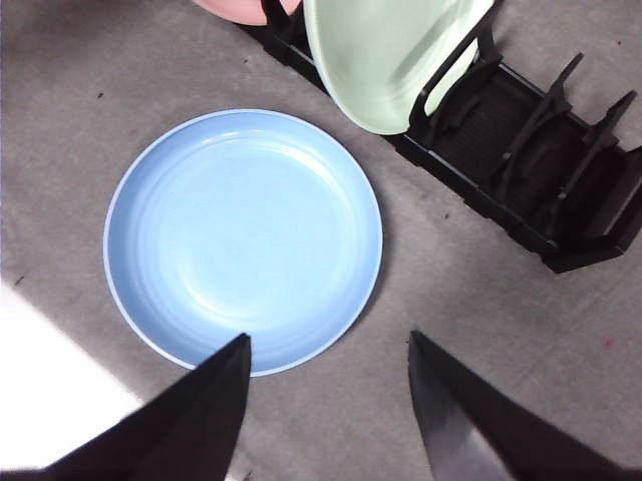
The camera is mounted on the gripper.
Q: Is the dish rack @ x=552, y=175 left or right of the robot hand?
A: Looks like right.
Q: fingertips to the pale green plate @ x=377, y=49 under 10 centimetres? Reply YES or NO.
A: NO
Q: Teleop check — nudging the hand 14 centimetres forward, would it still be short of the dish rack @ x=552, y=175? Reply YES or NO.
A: YES
